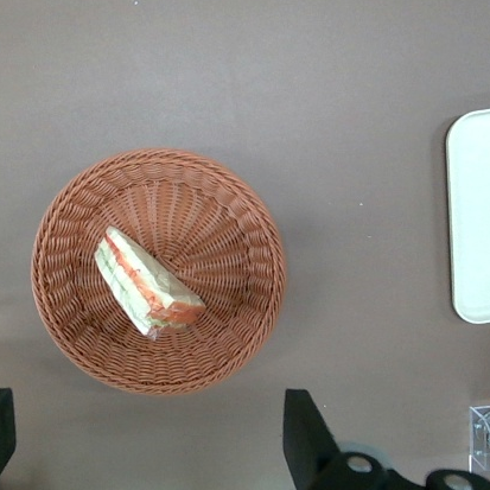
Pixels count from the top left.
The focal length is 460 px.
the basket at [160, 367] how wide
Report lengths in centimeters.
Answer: Approx. 29.1 centimeters
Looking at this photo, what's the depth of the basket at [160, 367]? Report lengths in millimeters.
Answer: Approx. 573 millimeters
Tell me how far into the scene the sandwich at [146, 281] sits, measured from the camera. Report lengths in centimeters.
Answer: Approx. 48.1 centimeters
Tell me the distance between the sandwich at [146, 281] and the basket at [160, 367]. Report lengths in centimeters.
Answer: Approx. 14.6 centimeters
